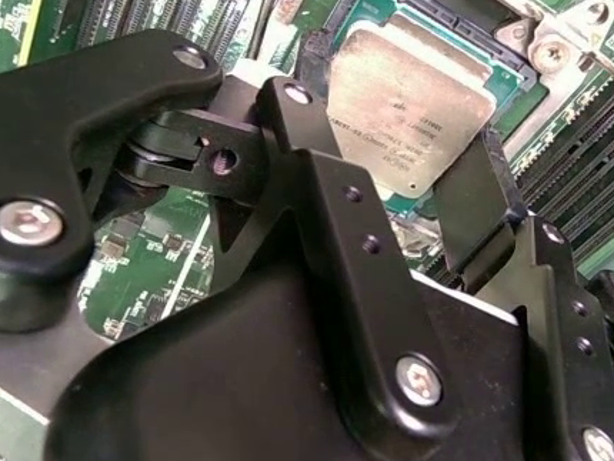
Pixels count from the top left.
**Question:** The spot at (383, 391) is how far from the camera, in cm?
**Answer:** Its depth is about 6.4 cm.

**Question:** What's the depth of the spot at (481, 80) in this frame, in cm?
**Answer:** Around 13.3 cm.

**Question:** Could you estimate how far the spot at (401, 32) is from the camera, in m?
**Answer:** I'd estimate 0.128 m.

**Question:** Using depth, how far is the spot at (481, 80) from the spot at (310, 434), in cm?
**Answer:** Looks like 10.0 cm.

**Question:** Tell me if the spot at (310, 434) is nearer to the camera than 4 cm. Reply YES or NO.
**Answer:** NO

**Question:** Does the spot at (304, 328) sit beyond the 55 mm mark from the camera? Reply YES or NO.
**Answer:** YES

